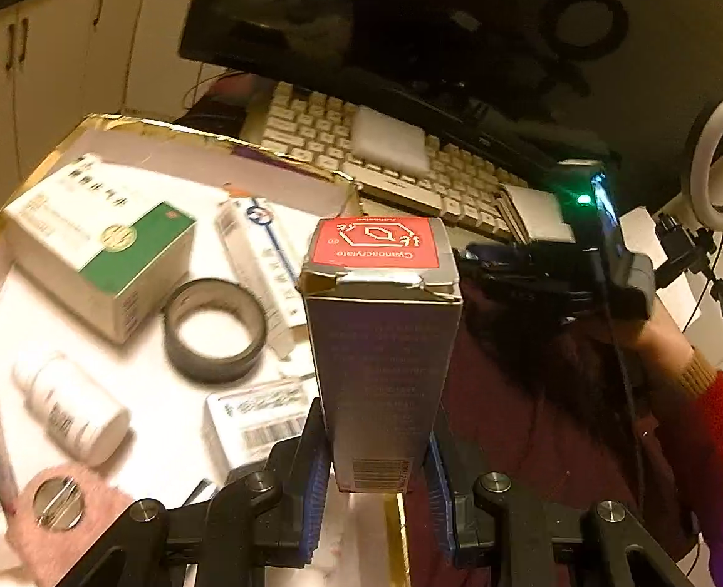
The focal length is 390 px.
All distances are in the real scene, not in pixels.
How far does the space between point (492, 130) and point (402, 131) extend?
0.408 feet

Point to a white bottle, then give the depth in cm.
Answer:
[72, 405], 11.8 cm

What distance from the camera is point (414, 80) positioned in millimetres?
363

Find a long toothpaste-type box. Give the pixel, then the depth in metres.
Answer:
(260, 268), 0.231 metres

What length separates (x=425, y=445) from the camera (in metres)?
0.097

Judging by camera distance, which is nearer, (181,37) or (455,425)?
(455,425)

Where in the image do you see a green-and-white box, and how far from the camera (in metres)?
[104, 243], 0.159 metres

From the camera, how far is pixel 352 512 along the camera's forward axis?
169 mm

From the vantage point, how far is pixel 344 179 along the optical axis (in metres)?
0.300

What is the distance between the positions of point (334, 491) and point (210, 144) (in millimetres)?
251

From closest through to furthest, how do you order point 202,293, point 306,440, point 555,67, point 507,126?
point 306,440
point 202,293
point 555,67
point 507,126

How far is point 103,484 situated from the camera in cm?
11.5

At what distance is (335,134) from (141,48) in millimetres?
1511

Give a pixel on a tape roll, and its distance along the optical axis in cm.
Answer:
[215,330], 20.8 cm

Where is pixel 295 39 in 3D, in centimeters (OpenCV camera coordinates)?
(-6.6, -24.9, 31.6)

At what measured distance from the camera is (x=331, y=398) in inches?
3.44

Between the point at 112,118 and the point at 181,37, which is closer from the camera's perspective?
the point at 112,118

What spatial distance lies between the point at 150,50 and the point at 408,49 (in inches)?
59.01

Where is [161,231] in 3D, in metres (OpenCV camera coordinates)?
(-0.104, -0.033, 0.180)

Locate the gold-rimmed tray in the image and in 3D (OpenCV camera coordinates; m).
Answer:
(401, 543), at (0.016, 0.103, 0.135)

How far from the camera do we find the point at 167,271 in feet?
0.618

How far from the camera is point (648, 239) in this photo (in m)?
0.413
